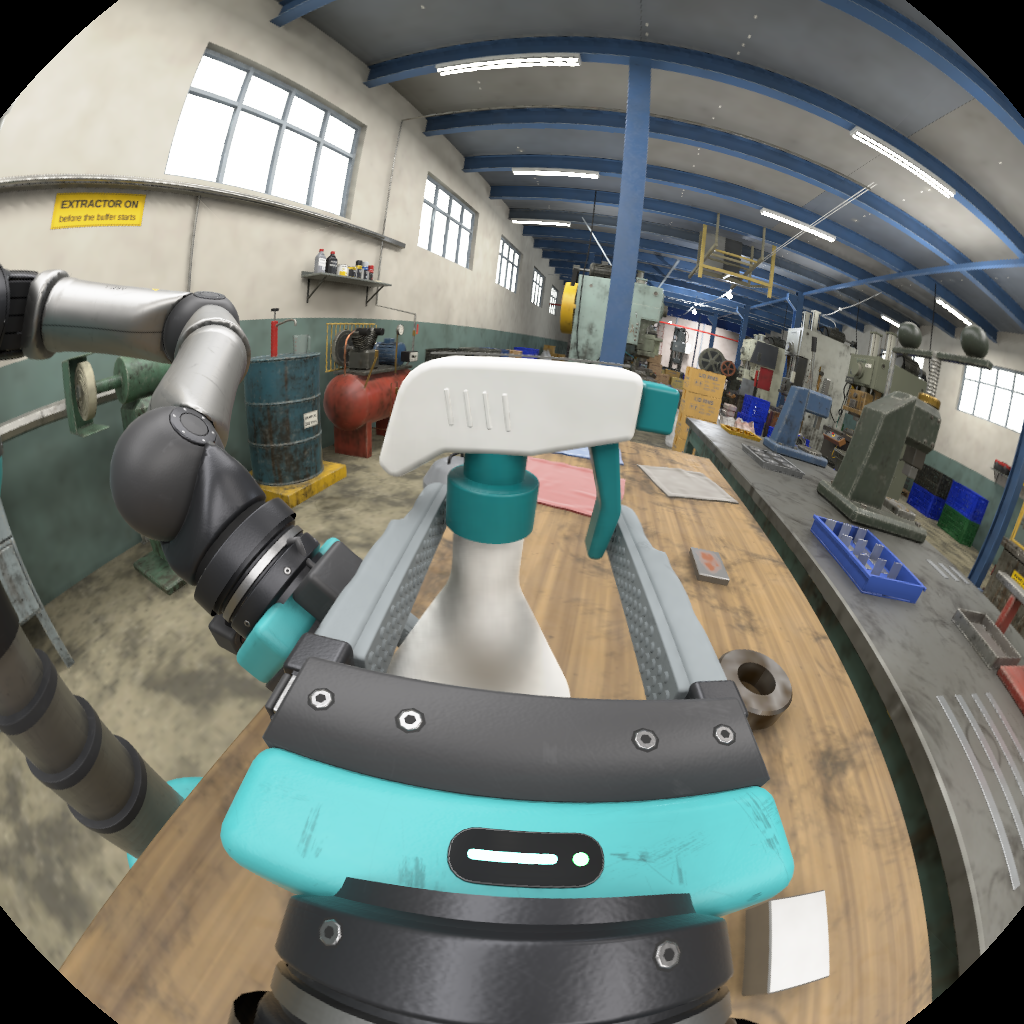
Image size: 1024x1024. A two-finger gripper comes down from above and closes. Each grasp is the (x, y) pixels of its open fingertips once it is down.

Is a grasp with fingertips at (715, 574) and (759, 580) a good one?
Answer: No

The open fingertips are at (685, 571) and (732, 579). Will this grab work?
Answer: Yes

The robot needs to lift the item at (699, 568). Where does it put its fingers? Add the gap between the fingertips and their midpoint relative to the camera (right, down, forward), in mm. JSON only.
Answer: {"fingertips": [[683, 563], [729, 572]], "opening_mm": 78, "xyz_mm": [292, 84, 529]}

